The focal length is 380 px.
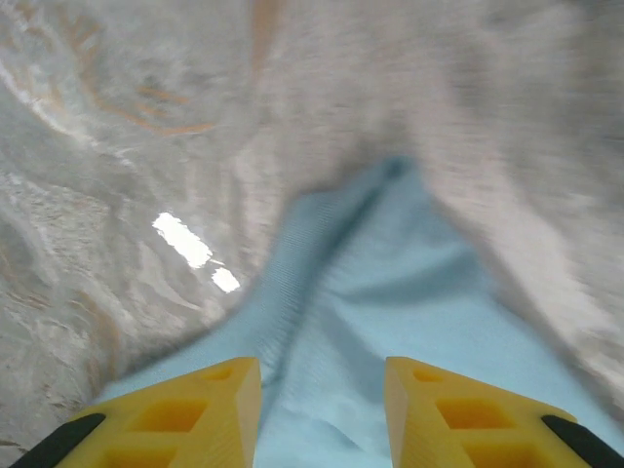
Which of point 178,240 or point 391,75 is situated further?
point 178,240

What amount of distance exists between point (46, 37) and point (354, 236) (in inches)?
5.19

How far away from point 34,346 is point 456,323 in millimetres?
186

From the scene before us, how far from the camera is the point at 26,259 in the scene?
0.522ft

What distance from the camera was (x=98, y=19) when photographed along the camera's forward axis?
0.434 feet

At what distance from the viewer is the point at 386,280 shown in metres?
0.15

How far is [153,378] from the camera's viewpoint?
17.3 cm

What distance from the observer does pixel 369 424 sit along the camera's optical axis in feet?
0.55

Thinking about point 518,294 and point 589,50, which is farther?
point 518,294

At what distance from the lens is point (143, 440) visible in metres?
0.06

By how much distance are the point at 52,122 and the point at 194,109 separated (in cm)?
5.6

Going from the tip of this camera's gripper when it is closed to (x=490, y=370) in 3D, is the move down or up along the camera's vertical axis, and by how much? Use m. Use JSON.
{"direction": "down", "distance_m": 0.023}

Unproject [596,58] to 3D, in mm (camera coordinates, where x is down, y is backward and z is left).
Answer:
(-61, -130, -96)

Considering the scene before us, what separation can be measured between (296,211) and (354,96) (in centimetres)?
4.7

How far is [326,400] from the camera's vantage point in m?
0.17

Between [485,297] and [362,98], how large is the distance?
91 mm

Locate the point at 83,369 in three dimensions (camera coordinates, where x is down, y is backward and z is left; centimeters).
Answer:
(6.2, -17.4, 10.7)

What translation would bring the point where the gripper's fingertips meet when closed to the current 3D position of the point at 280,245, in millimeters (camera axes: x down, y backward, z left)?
(-31, -60, 16)

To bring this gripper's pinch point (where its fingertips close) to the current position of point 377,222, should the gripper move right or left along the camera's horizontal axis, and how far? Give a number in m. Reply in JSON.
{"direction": "right", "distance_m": 0.022}

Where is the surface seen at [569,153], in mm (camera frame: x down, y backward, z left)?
(-30, -139, -93)

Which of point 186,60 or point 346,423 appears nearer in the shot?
point 186,60

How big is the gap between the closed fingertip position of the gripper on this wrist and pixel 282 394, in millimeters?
81

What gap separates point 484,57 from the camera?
13.1cm

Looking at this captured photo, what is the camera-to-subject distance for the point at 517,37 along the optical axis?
0.13m
